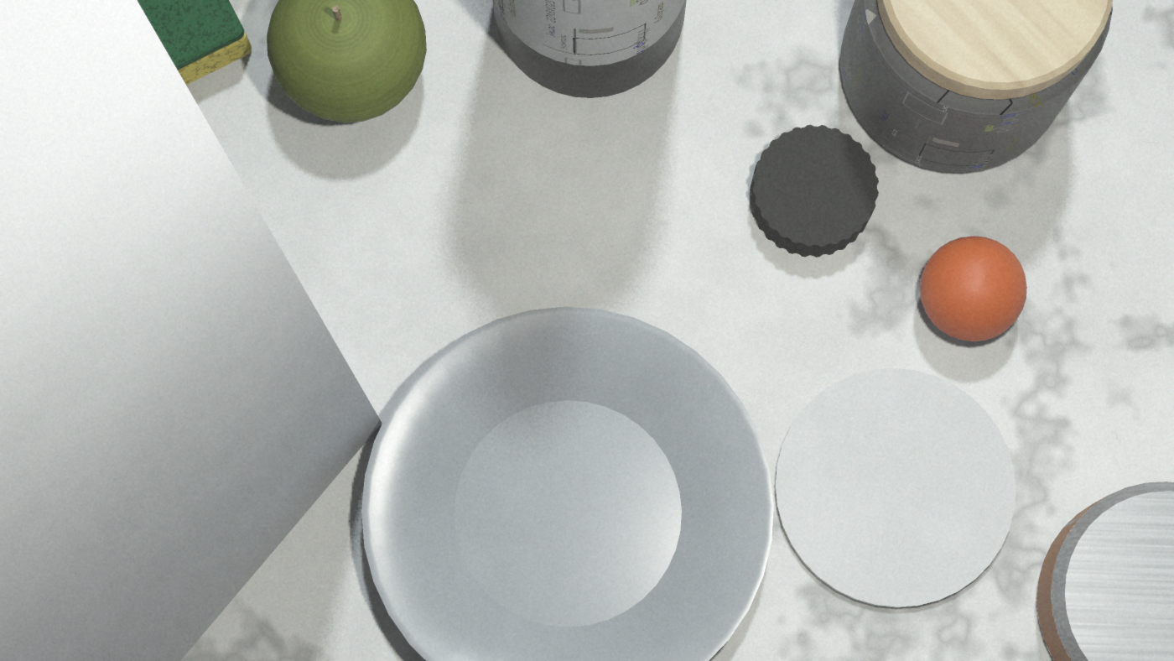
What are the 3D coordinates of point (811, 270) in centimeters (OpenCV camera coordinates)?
(8.7, -2.3, 85.3)

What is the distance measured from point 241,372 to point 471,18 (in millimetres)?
295

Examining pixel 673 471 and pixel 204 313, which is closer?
pixel 204 313

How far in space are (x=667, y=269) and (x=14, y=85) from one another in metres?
0.50

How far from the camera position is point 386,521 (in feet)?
2.69

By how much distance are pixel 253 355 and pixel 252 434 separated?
0.07 m

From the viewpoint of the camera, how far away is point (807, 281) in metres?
0.85

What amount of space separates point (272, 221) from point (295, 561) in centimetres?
13.3

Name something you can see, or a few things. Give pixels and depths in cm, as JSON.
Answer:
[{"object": "cap", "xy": [813, 190], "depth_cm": 84.1}, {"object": "ball", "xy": [973, 288], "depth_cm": 81.1}]

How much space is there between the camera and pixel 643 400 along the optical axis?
2.738 ft

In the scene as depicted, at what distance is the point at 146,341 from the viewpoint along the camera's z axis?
52.4cm

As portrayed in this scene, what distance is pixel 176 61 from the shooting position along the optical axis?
844mm

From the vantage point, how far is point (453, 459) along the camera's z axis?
2.729 ft

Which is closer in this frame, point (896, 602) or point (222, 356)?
point (222, 356)

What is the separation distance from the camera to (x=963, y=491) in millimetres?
832

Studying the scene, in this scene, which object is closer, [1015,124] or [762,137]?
[1015,124]

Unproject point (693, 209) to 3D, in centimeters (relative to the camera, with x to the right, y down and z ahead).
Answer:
(4.1, -4.7, 85.8)

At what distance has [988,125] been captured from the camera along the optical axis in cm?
79.3
